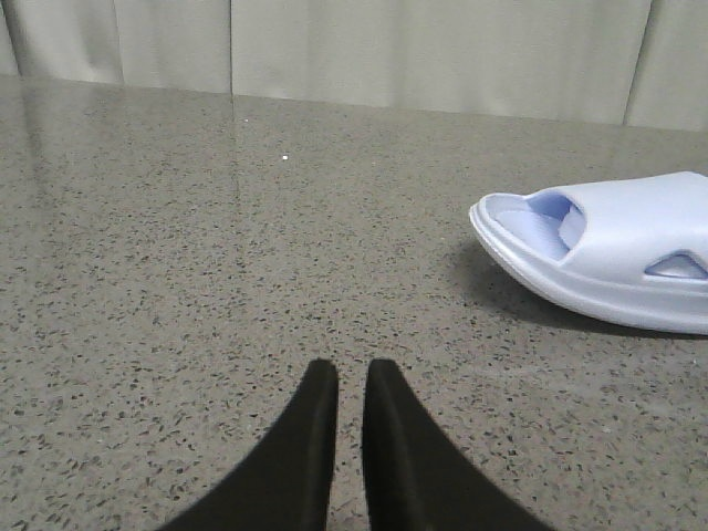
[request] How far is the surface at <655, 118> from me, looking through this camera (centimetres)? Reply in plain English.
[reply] The distance between the lens and the surface at <655, 118> is 60.7 cm.
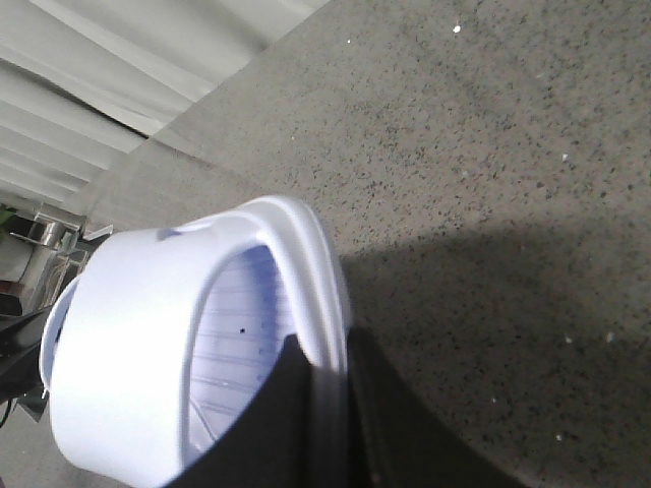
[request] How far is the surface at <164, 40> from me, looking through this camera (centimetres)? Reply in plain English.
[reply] The distance between the lens and the surface at <164, 40> is 65.6 cm.
